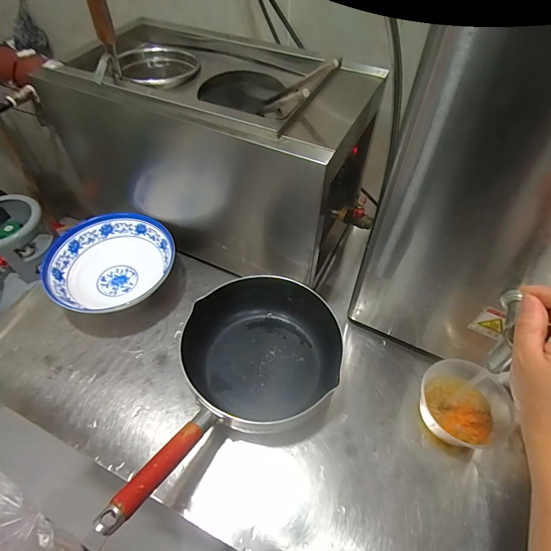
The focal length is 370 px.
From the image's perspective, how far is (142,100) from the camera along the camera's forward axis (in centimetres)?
47.5

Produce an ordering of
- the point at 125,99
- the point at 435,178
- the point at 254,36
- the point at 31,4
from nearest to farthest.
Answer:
the point at 125,99
the point at 435,178
the point at 254,36
the point at 31,4

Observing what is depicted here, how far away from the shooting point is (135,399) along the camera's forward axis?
52.7 centimetres

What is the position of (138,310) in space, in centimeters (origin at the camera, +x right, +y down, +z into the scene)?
(-23.3, 6.0, 62.9)

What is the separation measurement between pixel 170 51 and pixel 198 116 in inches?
8.59

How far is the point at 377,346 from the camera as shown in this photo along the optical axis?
588 mm

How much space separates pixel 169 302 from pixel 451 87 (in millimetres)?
576

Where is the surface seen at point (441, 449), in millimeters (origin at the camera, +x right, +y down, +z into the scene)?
(226, 237, 504)

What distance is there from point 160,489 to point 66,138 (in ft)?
2.526

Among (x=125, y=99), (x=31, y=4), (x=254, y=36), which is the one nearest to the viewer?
(x=125, y=99)

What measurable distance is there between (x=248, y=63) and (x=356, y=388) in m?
0.530

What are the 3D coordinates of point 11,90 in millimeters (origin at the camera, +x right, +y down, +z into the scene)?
(-619, -434, 866)

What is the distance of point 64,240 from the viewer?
24.37 inches

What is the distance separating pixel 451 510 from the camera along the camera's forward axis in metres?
0.447

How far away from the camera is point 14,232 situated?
896mm

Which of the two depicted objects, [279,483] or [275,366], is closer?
[279,483]

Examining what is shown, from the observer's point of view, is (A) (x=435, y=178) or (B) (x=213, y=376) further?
(A) (x=435, y=178)

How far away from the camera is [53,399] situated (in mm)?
528

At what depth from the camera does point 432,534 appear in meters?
0.434

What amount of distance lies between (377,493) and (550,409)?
27.2 centimetres

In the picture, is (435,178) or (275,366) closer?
(275,366)

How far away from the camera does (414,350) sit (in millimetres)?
585

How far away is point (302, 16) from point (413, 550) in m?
0.896
